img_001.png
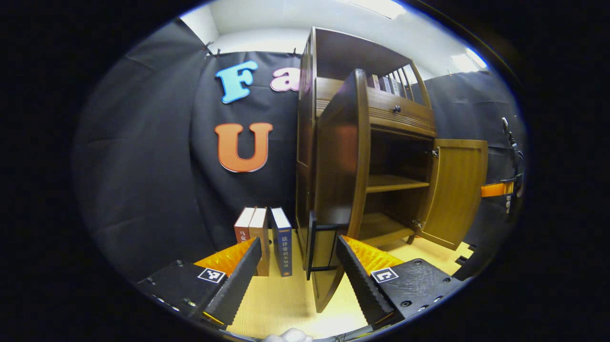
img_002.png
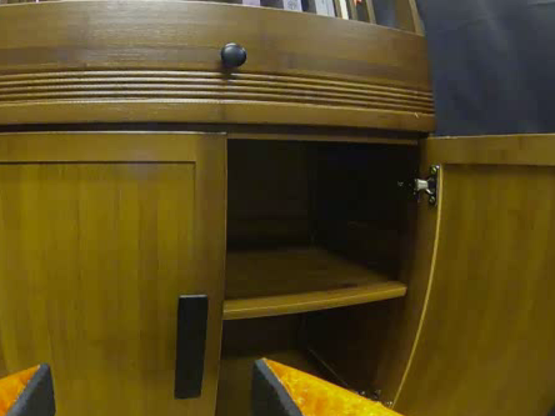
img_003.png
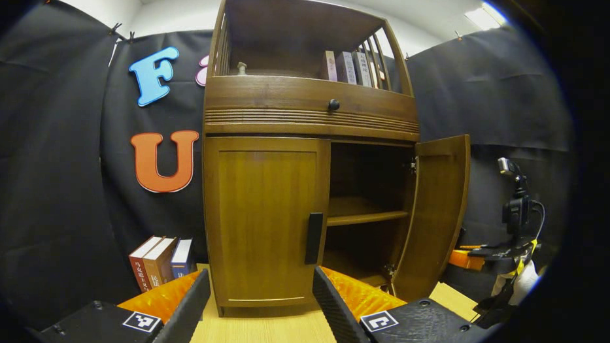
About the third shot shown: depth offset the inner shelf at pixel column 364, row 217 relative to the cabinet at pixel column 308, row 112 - 81 mm
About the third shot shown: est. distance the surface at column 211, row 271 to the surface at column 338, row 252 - 552 mm
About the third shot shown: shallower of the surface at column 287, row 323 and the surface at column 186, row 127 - the surface at column 287, row 323
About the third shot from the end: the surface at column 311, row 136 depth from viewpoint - 381 mm
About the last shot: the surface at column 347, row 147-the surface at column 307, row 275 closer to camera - the surface at column 307, row 275
